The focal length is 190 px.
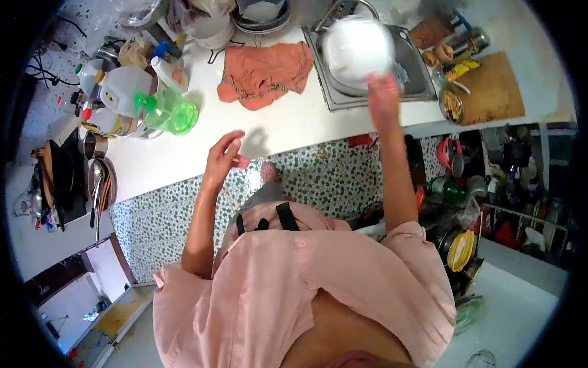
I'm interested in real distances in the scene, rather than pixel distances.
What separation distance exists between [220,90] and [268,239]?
0.505 metres

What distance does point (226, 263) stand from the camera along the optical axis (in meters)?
0.240

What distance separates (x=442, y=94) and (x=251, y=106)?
32.75 inches

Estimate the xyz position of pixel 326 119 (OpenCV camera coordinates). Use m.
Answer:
(0.107, -0.215, 0.597)

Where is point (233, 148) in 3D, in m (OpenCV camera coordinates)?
(-0.124, -0.072, 0.371)

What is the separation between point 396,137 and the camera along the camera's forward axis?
12.33 inches

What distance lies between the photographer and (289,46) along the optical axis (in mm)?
535

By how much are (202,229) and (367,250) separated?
12.41 inches

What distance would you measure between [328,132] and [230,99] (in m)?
0.343

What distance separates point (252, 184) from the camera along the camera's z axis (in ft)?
4.621

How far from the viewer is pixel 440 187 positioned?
4.346 ft

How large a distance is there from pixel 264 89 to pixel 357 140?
3.443 feet

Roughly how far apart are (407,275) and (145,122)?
28.40 inches

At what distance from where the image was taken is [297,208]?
443 millimetres

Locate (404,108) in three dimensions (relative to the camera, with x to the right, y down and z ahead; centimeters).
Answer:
(87.4, -59.4, 122.3)

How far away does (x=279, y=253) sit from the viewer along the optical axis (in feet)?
0.881

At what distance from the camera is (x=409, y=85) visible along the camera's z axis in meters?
0.747

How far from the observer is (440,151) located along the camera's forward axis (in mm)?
1470
